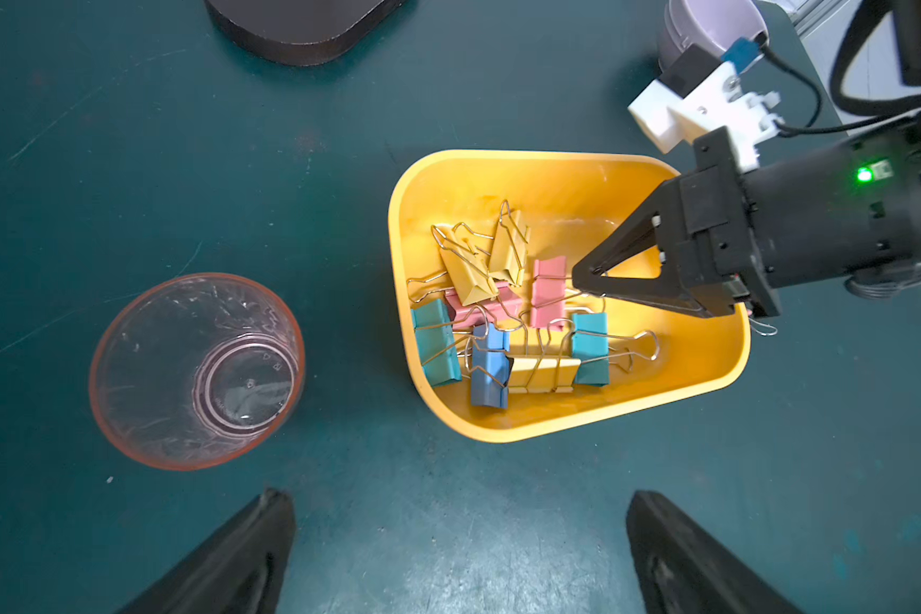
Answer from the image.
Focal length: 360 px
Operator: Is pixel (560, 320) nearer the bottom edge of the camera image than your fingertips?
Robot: no
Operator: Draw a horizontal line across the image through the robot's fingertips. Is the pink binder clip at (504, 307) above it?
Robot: yes
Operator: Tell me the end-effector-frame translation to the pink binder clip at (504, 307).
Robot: 1.2in to the right; 0.9in down; 6.3in forward
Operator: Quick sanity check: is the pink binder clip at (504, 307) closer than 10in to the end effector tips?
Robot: yes
